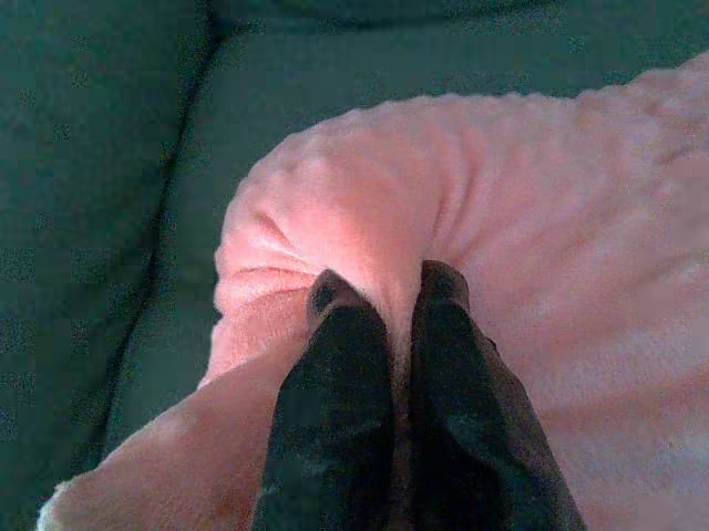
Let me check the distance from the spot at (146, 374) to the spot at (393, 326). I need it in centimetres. 23
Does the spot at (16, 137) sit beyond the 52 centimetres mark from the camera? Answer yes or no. no
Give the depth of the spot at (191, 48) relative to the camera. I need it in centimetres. 38
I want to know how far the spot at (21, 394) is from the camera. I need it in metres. 0.20
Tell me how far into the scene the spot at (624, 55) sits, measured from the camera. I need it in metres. 0.33
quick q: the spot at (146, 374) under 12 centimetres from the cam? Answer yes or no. no
